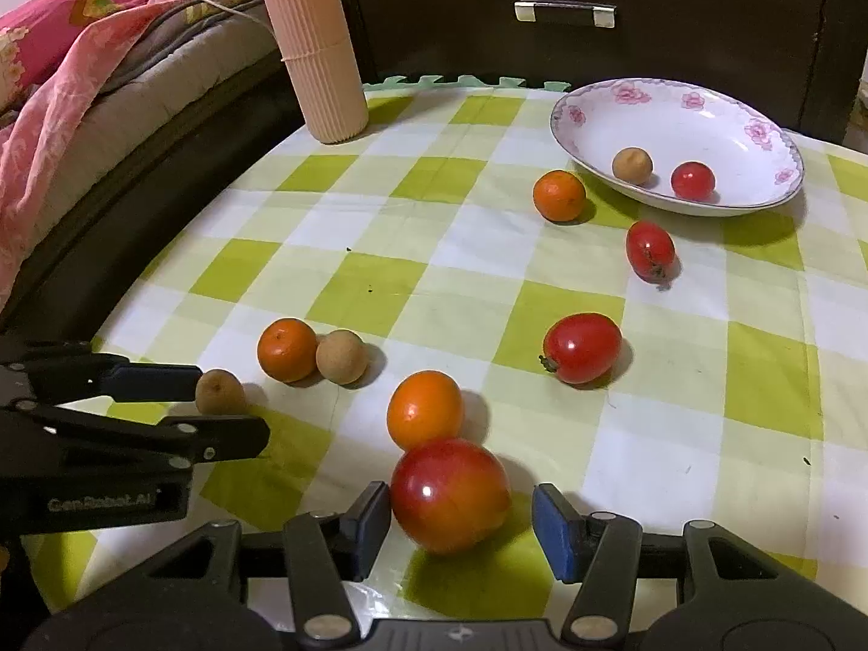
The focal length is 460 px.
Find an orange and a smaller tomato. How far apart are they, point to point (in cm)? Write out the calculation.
Orange: pixel (427, 400), depth ≈ 17.8 cm
Smaller tomato: pixel (694, 181), depth ≈ 22.6 cm
Gap in the image plane ≈ 20.2 cm
Depth gap = 22.6 - 17.8 = 4.8 cm
Total distance = sqrt(gap in the image plane^2 + depth gap^2) = sqrt(20.2^2 + 4.8^2) = 20.8 cm
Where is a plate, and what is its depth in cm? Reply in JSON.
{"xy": [677, 120], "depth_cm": 28.8}
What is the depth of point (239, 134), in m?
0.369
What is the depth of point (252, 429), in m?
0.180
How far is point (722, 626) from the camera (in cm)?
5.2
